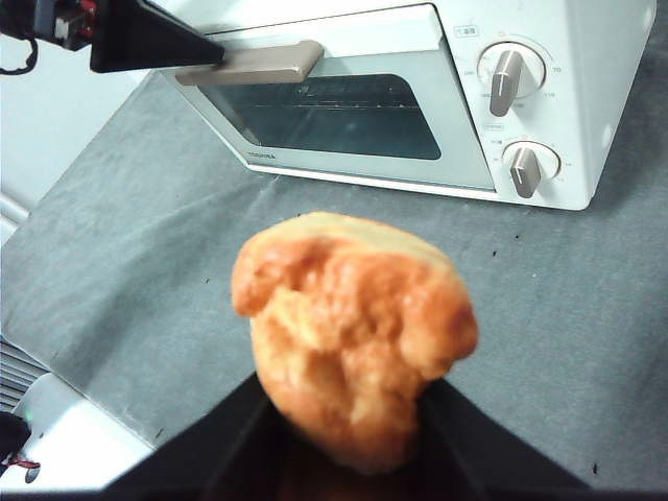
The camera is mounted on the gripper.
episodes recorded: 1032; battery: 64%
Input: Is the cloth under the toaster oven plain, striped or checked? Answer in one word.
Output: Plain
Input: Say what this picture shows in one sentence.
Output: A piece of golden-brown bread is close to the camera, with a white toaster oven on a grey cloth behind it and a dark robot part at its handle.
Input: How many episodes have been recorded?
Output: 1032 episodes
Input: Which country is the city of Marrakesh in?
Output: Morocco
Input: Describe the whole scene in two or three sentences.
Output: A white toaster oven with two knobs sits on a surface covered by a grey cloth, and its door looks closed. A dark gripper-like part reaches in from the upper left to the oven's handle. In the foreground, a blurry golden-brown piece of bread is held up close to the camera.
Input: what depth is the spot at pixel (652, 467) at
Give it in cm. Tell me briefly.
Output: Somewhere near 26.2 cm.
